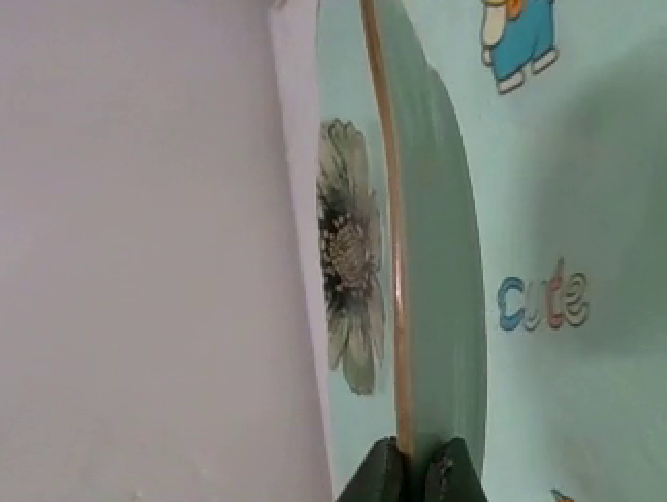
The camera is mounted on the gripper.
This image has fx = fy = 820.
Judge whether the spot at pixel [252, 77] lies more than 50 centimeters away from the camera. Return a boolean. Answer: true
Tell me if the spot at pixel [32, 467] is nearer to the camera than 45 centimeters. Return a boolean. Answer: false
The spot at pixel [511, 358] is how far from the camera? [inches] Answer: 15.5 inches
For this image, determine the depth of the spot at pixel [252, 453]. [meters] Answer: 0.791 meters
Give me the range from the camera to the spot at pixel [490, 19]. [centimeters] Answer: 38.8 centimeters
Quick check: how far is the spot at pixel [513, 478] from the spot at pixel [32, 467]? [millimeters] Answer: 497 millimeters
